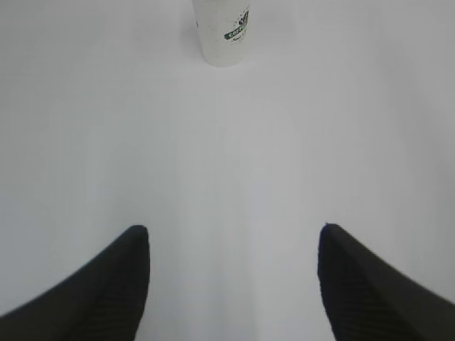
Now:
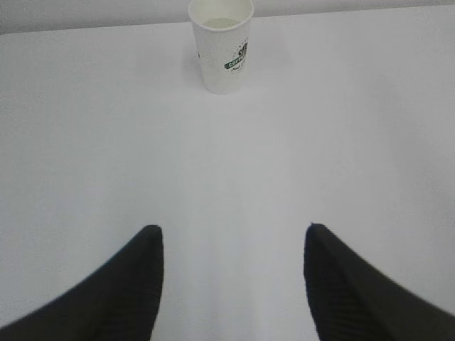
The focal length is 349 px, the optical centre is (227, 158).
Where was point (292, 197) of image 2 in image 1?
[294, 177]
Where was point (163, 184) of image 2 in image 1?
[161, 162]
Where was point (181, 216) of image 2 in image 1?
[180, 196]
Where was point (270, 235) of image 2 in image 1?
[271, 216]
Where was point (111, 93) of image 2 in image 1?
[105, 65]
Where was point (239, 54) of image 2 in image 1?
[240, 23]
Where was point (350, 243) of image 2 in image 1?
[353, 224]
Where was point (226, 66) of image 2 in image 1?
[226, 36]
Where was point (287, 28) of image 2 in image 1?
out of view
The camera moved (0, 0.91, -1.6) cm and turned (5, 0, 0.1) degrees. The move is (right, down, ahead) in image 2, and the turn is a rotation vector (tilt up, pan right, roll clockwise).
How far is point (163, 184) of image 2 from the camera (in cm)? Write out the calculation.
Same point in image 1: (161, 162)
Lens distortion: small
With the camera's turn undone = (161, 162) rotated by (-5, 0, -0.1) degrees = (161, 193)
Shift in y = 193 - 184 = 9 px, too small to triangulate
Estimated depth: about 41.7 cm
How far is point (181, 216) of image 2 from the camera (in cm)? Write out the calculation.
Same point in image 1: (180, 196)
Lens distortion: small
With the camera's turn undone = (180, 196) rotated by (-5, 0, -0.1) degrees = (179, 227)
Shift in y = 227 - 216 = 11 px
Pixels from centre = 227 - 158 = 69 px
Depth = (focal length * move down - pixels from centre * move ahead) / shift = (349 * 0.91 - 69 * (-1.6)) / 11 = (317.59 - (-110.4)) / 11 = 427.99 / 11 = 38.9 cm
